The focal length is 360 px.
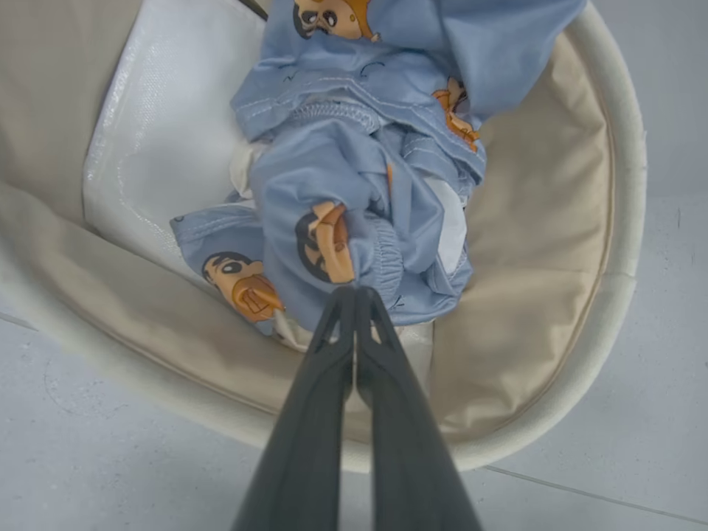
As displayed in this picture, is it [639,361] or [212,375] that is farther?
[639,361]

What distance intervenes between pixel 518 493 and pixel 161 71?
0.577 meters

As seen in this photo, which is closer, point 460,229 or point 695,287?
point 460,229

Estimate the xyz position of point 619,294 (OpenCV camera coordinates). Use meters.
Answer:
(0.139, 0.015, 0.181)

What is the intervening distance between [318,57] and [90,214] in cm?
15.0

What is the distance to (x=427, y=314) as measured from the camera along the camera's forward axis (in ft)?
0.670

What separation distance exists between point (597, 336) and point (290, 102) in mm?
194

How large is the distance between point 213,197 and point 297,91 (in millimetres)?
83

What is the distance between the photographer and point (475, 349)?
0.220 meters

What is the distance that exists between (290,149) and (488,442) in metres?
0.154

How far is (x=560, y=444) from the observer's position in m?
0.474

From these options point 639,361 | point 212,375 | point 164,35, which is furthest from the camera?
point 639,361

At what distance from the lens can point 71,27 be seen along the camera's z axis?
0.157m

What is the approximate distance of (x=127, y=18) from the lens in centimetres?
18.5

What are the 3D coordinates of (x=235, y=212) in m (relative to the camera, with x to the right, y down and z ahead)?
(-0.056, -0.025, 0.172)

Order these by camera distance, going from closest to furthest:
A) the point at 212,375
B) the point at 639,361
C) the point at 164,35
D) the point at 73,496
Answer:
the point at 212,375 < the point at 164,35 < the point at 73,496 < the point at 639,361

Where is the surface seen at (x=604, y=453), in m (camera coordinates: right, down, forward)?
(0.366, 0.277, 0.507)

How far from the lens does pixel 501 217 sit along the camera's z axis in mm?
251

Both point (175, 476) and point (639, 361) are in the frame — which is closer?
point (175, 476)

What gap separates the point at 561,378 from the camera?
0.580 ft

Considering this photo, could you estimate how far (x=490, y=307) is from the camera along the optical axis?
0.750ft

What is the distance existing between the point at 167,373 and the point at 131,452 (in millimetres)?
260

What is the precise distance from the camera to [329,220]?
0.130m
